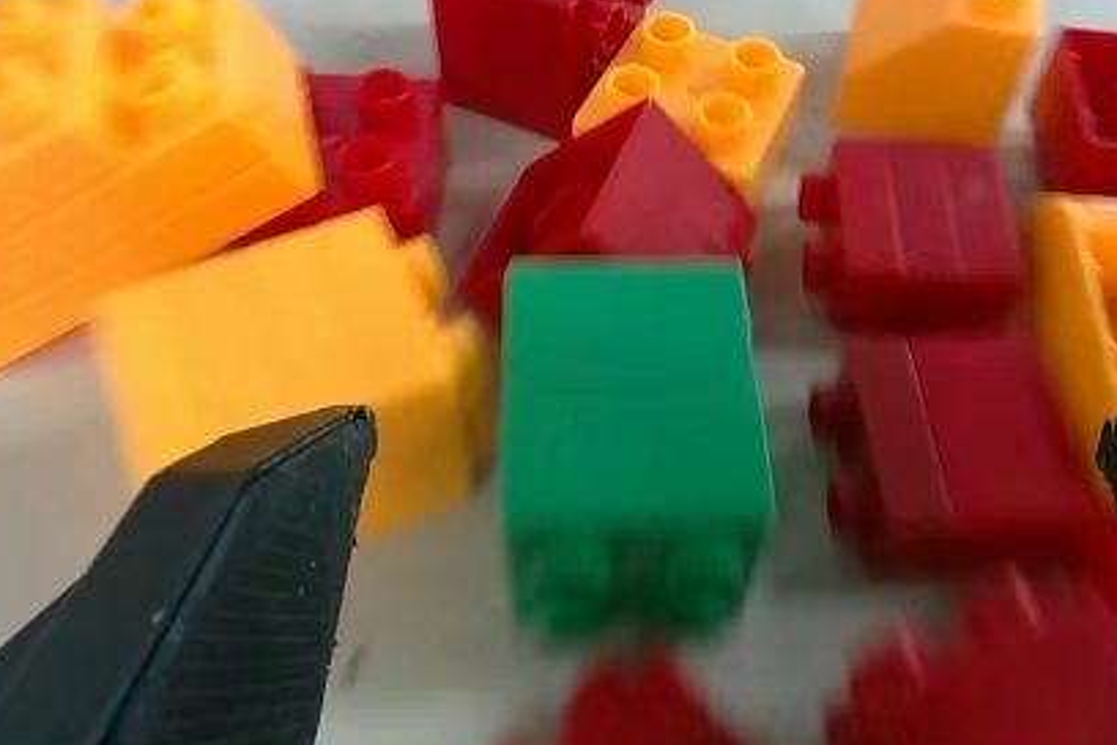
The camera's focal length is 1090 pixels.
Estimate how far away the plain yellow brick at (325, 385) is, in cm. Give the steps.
Physical size ≈ 4.5 cm
Endpoints: (124, 452), (480, 334)
Size in pixels = sqrt((480 - 124)^2 + (452 - 334)^2) = 375 px
Distance from the camera = focal length * physical size / size in pixels = 1090 * 4.5 / 375 = 13.1 cm
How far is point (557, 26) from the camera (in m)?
0.182
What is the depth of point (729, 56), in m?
0.184
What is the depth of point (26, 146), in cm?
13.9
